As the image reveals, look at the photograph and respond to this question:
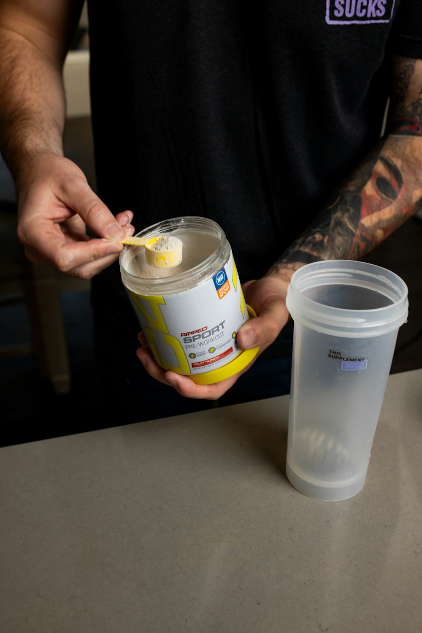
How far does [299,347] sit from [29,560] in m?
0.34

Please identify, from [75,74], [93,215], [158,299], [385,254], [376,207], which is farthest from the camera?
[385,254]

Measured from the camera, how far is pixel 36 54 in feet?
2.80

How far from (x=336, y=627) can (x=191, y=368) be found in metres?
0.26

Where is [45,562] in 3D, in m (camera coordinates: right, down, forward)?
(-0.16, 0.24, 0.51)

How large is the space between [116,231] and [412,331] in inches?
65.4

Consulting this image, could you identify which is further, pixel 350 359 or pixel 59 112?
pixel 59 112

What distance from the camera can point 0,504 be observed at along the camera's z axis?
571 mm

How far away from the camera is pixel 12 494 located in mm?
583

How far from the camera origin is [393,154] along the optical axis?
2.65 ft

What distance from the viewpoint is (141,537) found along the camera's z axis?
1.73 ft

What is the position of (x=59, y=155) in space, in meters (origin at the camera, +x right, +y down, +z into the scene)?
(-0.20, -0.22, 0.70)

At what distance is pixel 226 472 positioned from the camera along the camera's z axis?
594 mm

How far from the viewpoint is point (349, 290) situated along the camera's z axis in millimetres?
562

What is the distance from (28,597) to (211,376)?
0.88 ft

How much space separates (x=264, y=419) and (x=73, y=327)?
5.34 feet

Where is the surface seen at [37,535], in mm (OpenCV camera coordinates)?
(-179, 226, 536)

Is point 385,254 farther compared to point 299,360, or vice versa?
point 385,254

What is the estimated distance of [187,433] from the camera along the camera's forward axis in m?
0.66

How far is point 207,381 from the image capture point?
0.56 m

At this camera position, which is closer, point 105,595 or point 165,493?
point 105,595

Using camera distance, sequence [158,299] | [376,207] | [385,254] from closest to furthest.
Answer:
[158,299] → [376,207] → [385,254]

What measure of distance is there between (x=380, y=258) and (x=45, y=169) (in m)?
1.98
